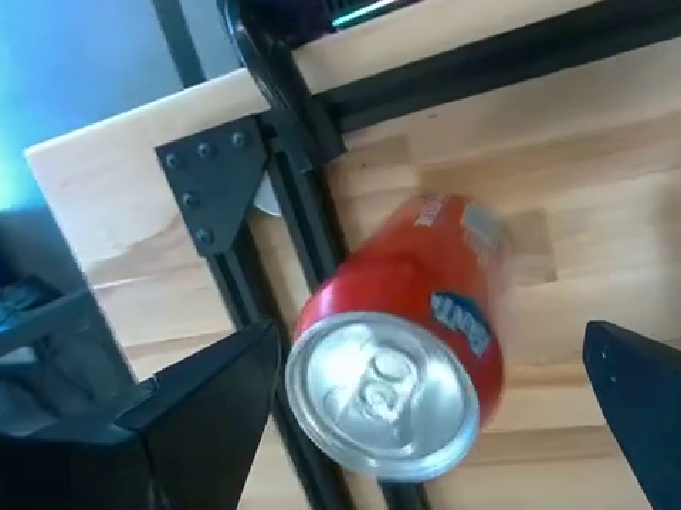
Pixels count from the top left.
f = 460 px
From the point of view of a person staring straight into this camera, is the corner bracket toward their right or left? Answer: right
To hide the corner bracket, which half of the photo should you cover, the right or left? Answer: left
